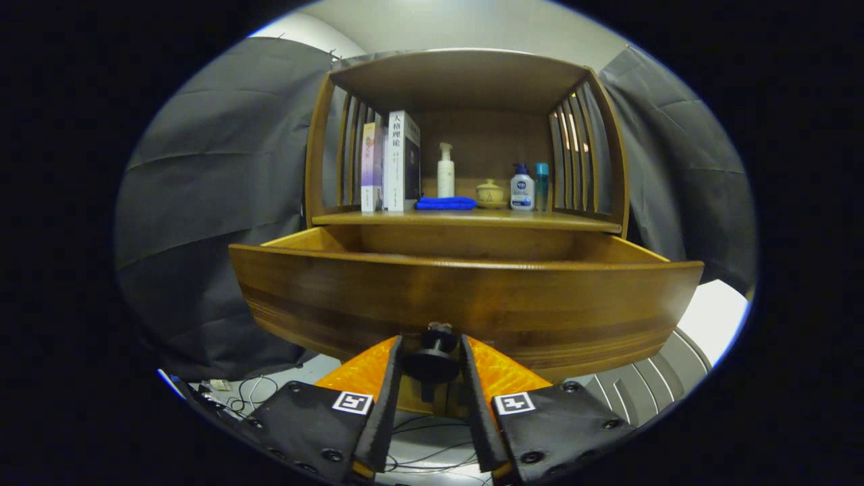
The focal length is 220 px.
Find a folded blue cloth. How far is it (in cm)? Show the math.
Location: (445, 202)
Endpoints: (416, 203), (476, 203)
Span in pixels = 476 - 416 = 60 px
True span: about 13.8 cm
Depth = focal length * true span / span in pixels = 220 * 13.8 / 60 = 50.6 cm
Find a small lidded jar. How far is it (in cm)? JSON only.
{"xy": [491, 194], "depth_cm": 51.4}
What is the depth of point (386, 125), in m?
0.60
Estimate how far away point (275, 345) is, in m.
0.74
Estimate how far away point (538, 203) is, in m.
0.51
